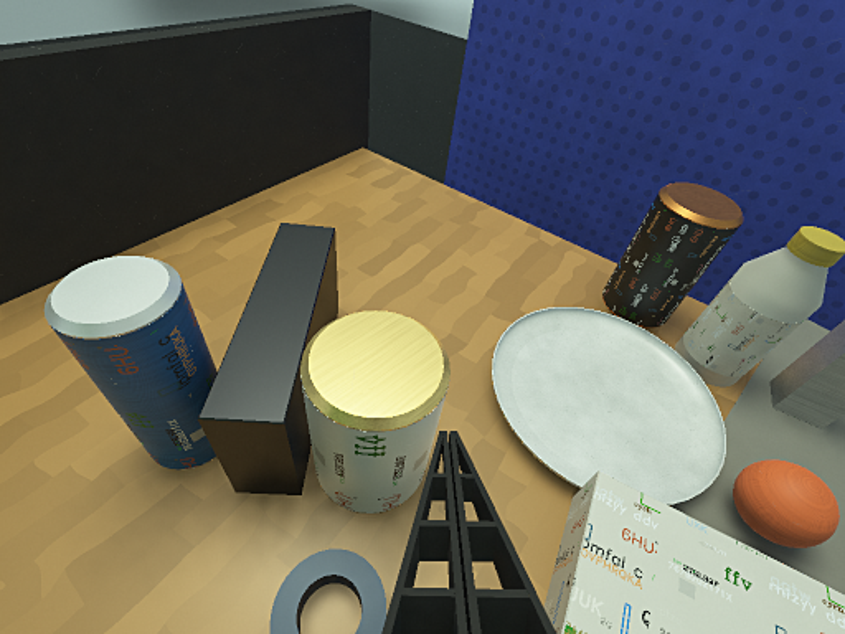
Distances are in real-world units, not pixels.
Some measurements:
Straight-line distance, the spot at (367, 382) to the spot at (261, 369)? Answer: 6.3 centimeters
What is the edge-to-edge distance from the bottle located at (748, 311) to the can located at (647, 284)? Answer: 2.0 centimeters
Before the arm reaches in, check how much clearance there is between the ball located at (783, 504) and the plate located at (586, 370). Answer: 0.9 centimeters
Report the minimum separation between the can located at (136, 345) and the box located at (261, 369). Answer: 1.2 centimeters
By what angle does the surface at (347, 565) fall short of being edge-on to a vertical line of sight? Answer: 90 degrees
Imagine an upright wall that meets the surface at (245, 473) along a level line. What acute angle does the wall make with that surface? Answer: 0 degrees
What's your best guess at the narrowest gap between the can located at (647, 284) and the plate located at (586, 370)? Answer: 1.2 centimeters
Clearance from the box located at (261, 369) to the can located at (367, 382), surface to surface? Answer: 0.4 centimeters
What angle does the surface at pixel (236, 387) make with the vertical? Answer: 90 degrees
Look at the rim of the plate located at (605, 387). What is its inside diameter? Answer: 17.9 centimeters
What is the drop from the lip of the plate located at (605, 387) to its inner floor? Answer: 1.1 centimeters
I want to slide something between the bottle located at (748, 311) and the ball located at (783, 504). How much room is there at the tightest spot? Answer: 8.7 centimeters
